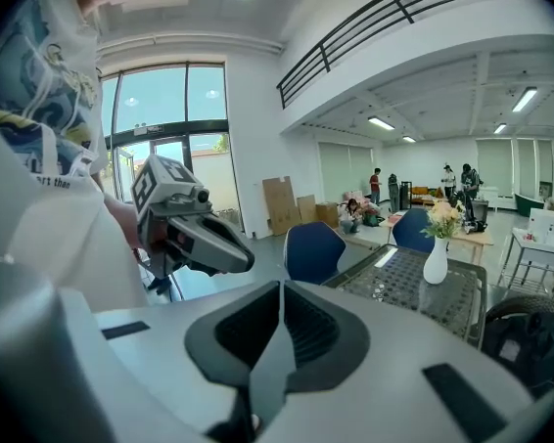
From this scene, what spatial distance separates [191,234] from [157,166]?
9.7 cm

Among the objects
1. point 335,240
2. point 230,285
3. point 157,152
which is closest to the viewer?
point 335,240

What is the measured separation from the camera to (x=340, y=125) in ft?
11.976

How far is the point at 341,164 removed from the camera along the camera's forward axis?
445.9cm

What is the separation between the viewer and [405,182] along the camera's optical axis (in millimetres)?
4004

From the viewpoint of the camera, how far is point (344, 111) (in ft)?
8.956

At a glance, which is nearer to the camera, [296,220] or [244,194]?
[244,194]

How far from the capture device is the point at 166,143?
2676 mm

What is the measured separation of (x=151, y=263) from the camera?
17.0cm

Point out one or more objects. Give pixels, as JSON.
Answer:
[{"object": "vase", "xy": [435, 261]}]

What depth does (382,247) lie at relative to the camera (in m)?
0.810

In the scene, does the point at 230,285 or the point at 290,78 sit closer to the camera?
the point at 230,285

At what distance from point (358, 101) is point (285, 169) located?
229.0 centimetres

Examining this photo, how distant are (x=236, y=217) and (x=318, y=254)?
297.3 cm

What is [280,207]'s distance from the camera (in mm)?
3450

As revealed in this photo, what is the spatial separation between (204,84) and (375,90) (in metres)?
3.838

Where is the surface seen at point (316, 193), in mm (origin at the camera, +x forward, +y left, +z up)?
(4124, -1146, 820)

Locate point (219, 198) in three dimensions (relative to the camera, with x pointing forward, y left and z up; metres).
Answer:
(3.403, 1.374, 0.551)
